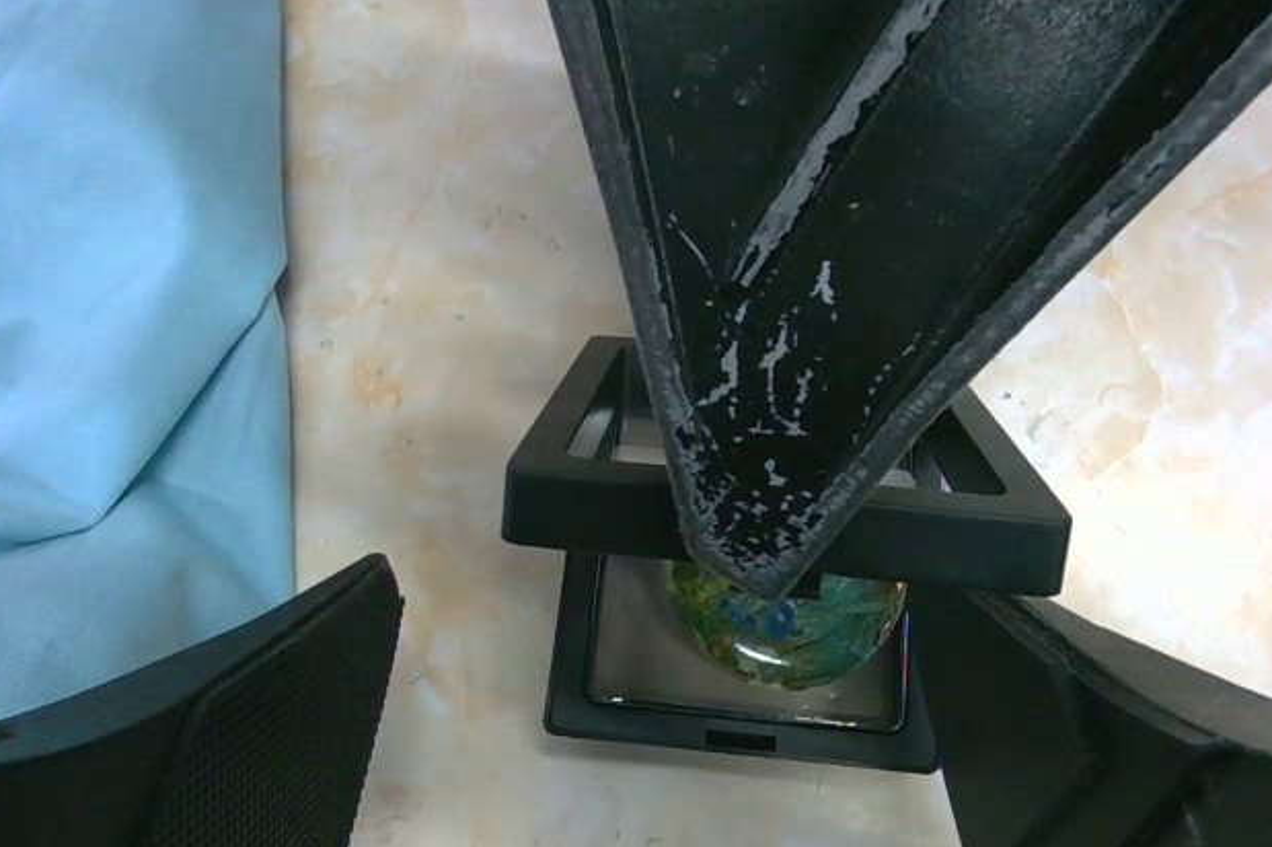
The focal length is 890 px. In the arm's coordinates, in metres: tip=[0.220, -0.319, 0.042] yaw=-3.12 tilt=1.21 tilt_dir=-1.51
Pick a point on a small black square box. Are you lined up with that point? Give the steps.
Small black square box: at (734, 708)
Going straight down, the gripper lands at: (663, 572)
Offset right in the picture: about 0.011 m
Offset up in the picture: about -0.021 m
Picture right, in the arm's axes = (cos(yaw), sin(yaw)) = (cos(-3.12), sin(-3.12)) = (-1.000, -0.022)
Picture up, in the arm's axes = (-sin(yaw), cos(yaw)) = (0.022, -1.000)
Move = offset right * picture right + offset up * picture up = 0.011 * (-1.000, -0.022) + (-0.021) * (0.022, -1.000) = (-0.011, 0.021) m
Goal = tip + move = (0.220, -0.319) + (-0.011, 0.021) = (0.209, -0.298) m
Distance to move = sqrt((-0.011)^2 + 0.021^2) = 0.024 m
Lined up (within 0.02 m)? 0.024 >= 0.02, so no
